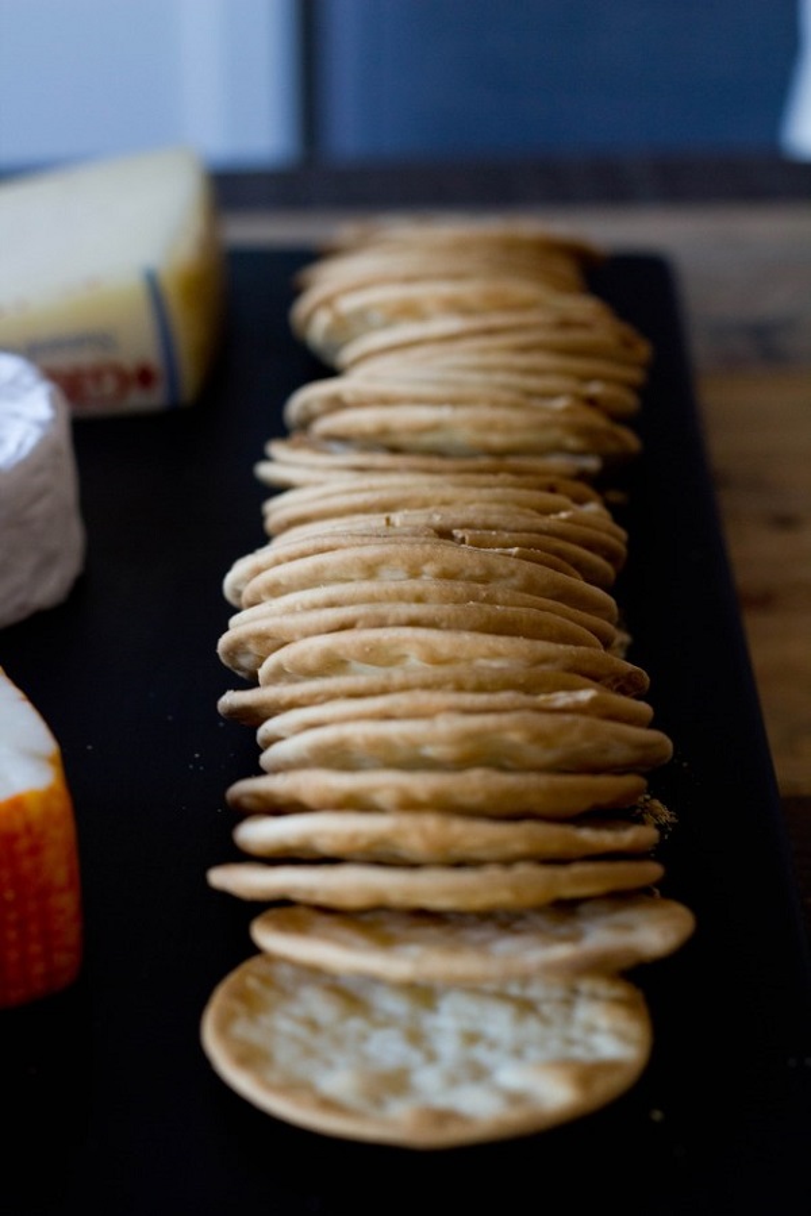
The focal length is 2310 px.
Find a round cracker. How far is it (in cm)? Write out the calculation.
Location: (430, 882)
Edge pixels: (211, 882), (661, 874)
Size in the image = sqrt((661 - 211)^2 + (882 - 874)^2) = 450 px
Actual size: about 6.8 cm
Distance = focal length * actual size / size in the image = 2310 * 6.8 / 450 = 34.9 cm
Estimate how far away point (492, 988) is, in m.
0.35
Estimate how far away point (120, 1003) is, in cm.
37.1
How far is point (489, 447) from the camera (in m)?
0.47
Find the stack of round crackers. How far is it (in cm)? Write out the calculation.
Location: (445, 703)
Edge pixels: (431, 1142), (458, 223)
Size in the image = sqrt((458 - 431)^2 + (1142 - 223)^2) = 919 px
Actual size: about 14.8 cm
Distance = focal length * actual size / size in the image = 2310 * 14.8 / 919 = 37.2 cm
